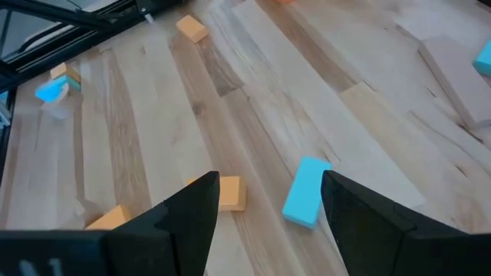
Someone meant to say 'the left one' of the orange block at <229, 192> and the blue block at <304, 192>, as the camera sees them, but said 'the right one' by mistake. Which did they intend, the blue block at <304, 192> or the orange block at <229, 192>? The orange block
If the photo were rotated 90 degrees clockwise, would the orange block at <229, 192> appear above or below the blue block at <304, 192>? Above
